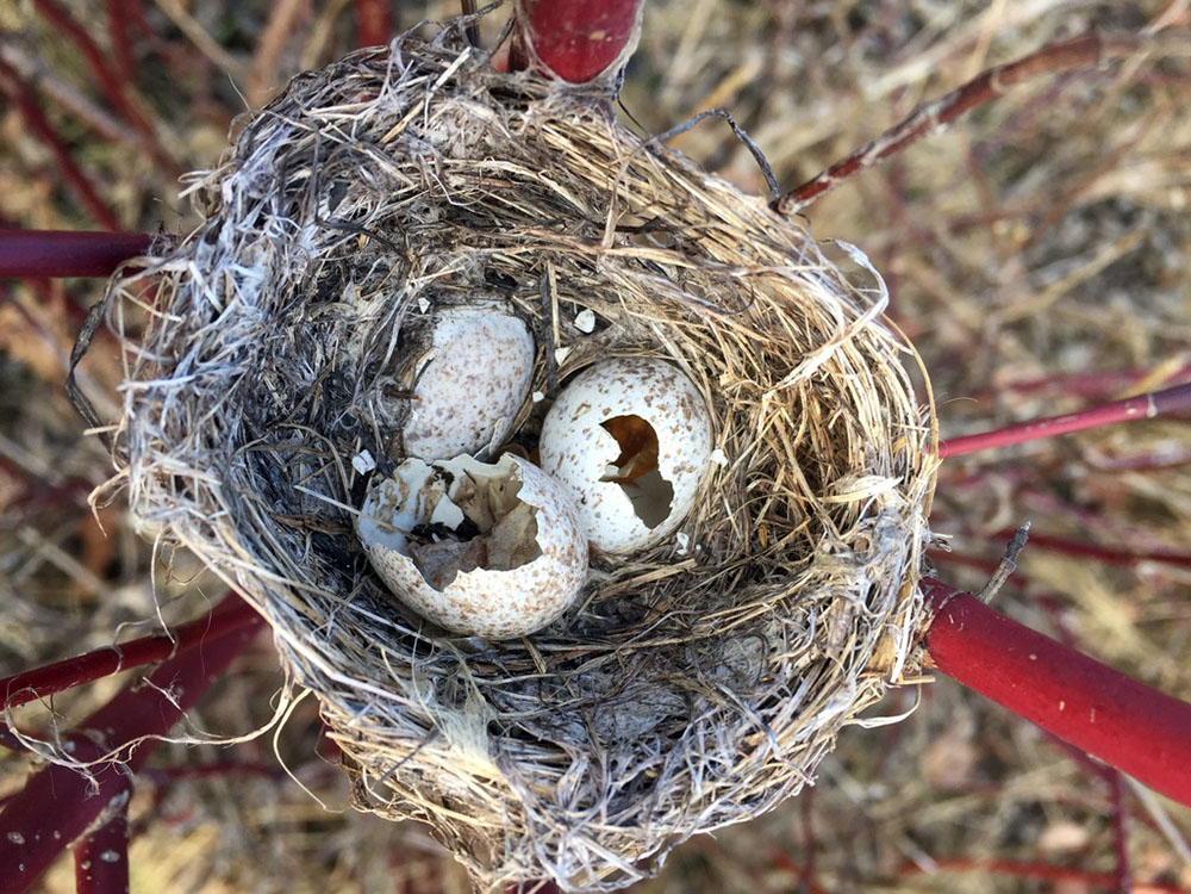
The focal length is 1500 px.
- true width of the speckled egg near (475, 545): 1.5 centimetres
